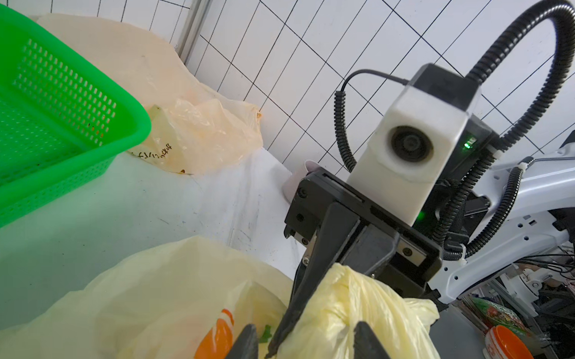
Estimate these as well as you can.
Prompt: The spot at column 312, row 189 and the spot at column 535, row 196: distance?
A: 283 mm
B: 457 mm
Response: A

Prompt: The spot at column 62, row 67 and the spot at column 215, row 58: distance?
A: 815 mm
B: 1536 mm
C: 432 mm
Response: C

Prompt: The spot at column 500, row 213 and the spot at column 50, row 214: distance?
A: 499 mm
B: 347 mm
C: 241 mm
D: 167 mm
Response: A

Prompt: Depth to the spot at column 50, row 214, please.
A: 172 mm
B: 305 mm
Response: B

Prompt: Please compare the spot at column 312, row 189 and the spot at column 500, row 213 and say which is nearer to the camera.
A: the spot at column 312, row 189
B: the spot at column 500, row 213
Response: A

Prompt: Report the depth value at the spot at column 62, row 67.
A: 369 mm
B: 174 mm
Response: A

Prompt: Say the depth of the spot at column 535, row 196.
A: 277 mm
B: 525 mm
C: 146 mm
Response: A

